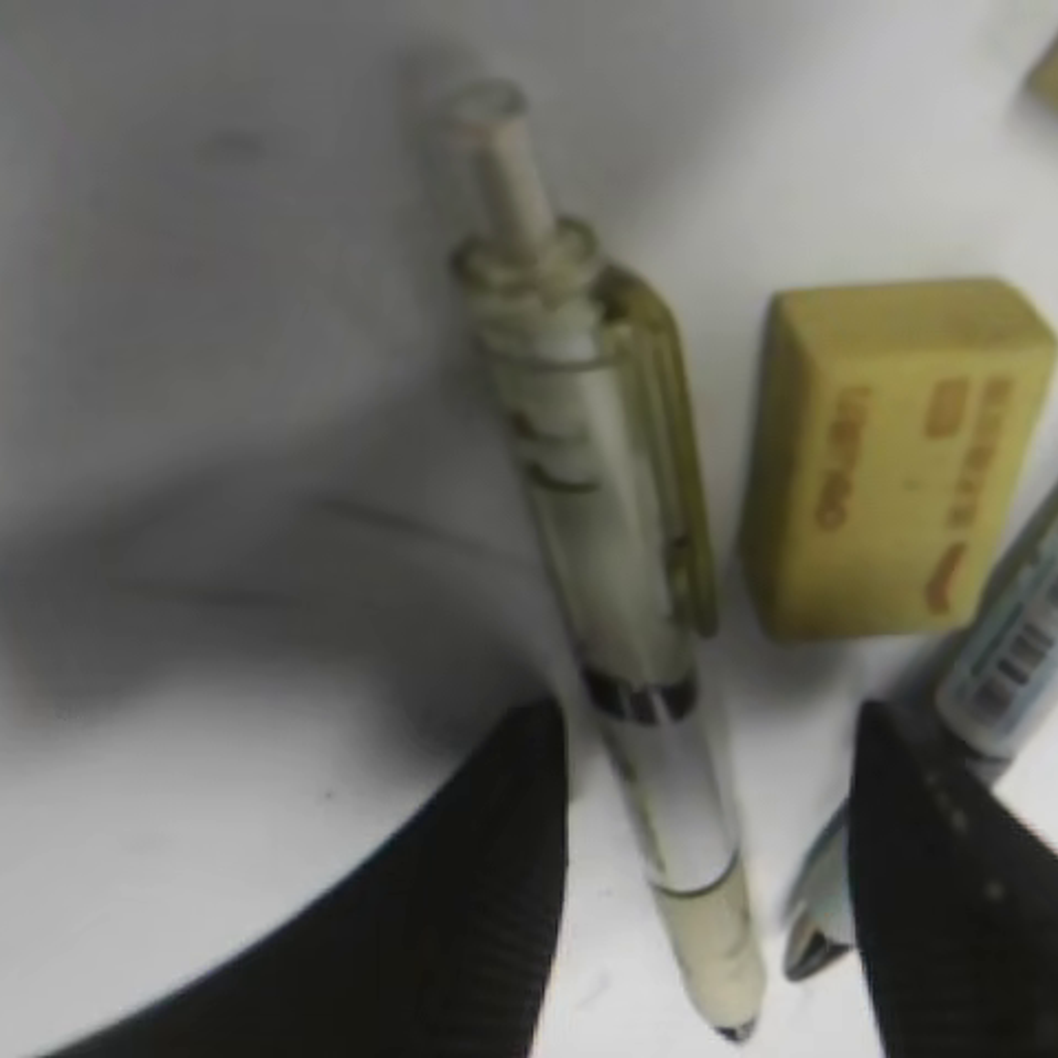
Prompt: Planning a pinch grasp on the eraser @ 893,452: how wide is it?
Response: Just about 0.9 in.

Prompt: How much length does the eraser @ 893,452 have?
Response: Maybe 1.3 in.

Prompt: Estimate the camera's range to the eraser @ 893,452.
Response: About 3.4 in.

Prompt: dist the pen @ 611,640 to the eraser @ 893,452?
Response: About 1.2 in.

